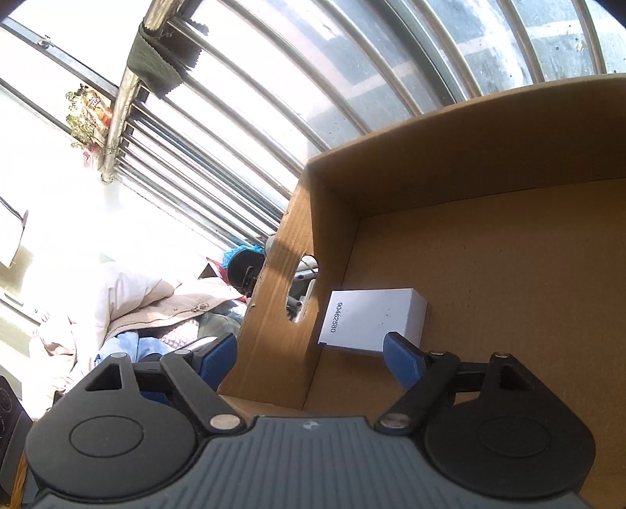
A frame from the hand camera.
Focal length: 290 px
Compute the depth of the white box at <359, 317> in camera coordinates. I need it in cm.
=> 26.4 centimetres
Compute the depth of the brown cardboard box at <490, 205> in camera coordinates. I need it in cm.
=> 25.4 centimetres
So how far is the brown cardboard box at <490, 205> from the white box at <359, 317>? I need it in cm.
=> 17.6 centimetres
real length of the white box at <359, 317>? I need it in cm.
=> 9.8 centimetres
